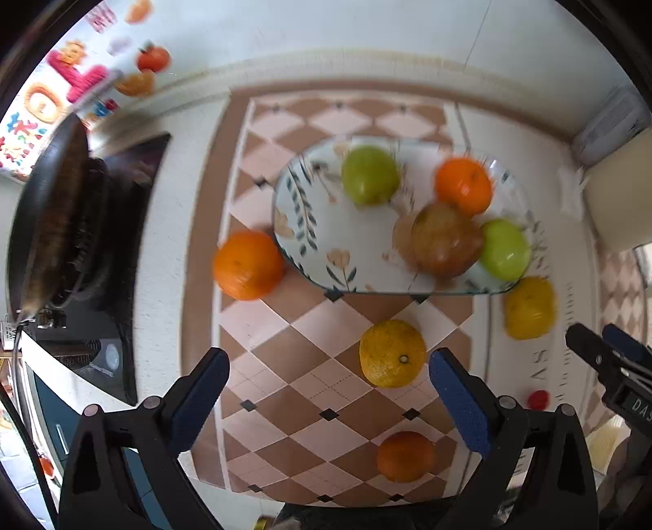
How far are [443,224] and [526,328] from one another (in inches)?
5.26

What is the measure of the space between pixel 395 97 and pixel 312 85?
0.116 m

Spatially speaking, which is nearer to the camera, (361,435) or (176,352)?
(361,435)

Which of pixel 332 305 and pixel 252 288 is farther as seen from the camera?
pixel 332 305

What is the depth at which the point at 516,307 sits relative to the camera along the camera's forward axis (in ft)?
0.611

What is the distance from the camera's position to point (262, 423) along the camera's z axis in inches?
8.71

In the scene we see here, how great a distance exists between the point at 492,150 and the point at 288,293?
1.031ft

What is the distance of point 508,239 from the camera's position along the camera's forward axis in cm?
17.5

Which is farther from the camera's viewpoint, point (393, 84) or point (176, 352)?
point (393, 84)

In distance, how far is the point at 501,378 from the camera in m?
0.210

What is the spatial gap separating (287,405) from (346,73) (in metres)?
0.417

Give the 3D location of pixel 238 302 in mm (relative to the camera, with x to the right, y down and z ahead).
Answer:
(-91, 25, 240)

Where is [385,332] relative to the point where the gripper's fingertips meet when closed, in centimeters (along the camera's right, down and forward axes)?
(4.5, 0.8, 5.6)

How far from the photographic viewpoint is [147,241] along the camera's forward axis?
0.259 metres

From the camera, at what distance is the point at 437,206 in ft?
0.599

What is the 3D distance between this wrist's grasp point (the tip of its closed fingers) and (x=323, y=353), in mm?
105

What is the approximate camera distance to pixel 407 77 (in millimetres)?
255

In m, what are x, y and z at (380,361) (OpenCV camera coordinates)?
(0.039, 0.063, 0.176)

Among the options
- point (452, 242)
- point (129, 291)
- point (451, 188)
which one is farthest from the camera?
point (129, 291)

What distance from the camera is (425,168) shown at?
236 mm

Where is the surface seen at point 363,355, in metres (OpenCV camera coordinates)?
(0.028, 0.062, 0.189)

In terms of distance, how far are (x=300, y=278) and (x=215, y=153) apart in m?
0.200

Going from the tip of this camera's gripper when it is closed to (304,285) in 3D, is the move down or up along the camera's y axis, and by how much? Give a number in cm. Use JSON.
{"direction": "up", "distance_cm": 2.6}

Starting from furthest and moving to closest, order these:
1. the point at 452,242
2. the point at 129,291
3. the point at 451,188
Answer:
1. the point at 129,291
2. the point at 451,188
3. the point at 452,242

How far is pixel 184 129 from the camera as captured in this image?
0.924 feet

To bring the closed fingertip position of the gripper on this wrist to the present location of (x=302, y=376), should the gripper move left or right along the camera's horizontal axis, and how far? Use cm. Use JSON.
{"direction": "left", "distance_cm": 2.4}

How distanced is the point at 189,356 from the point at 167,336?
0.038m
